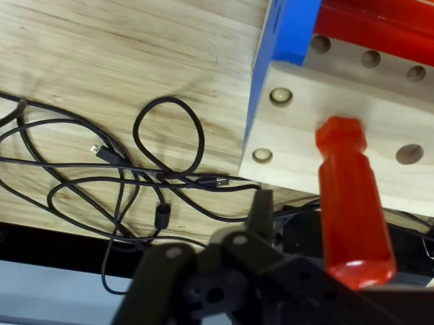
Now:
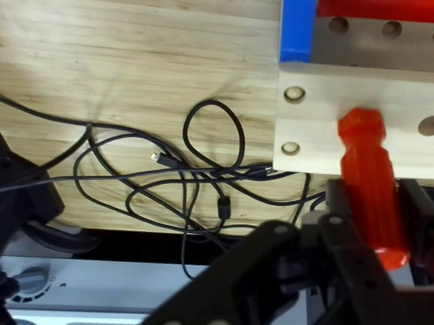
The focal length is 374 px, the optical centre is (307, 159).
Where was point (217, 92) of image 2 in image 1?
[180, 91]
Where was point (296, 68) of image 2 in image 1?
[288, 69]
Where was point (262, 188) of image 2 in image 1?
[208, 200]
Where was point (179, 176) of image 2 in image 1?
[117, 175]
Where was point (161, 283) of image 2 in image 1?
[72, 293]
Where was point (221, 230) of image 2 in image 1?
[154, 241]
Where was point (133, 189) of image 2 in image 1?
[59, 182]
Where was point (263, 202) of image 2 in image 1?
[207, 215]
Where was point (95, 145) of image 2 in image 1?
[24, 125]
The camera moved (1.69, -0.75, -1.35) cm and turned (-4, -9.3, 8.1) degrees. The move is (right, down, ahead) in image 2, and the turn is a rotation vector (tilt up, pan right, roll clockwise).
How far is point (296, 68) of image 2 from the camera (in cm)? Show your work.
Same point in image 1: (288, 69)
Lens distortion: small
Corrected for the turn = (288, 69) rotated by (4, 9.3, -8.1) degrees = (334, 40)
Shift in x = 334 - 296 = 38 px
Pixels from centre = 334 - 307 = 27 px
Depth = (focal length · move right - pixels from centre · move ahead) / shift = (374 · 1.69 - 27 · (-1.35)) / 38 = (632.06 - (-36.45)) / 38 = 668.51 / 38 = 17.6 cm
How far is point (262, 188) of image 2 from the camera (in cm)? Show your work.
Same point in image 1: (208, 200)
Lens distortion: small
Corrected for the turn = (208, 200) rotated by (4, 9.3, -8.1) degrees = (276, 182)
Shift in x = 276 - 262 = 14 px
Pixels from centre = 276 - 307 = -31 px
Depth = (focal length · move right - pixels from centre · move ahead) / shift = (374 · 1.69 - (-31) · (-1.35)) / 14 = (632.06 - 41.85) / 14 = 590.21 / 14 = 42.2 cm
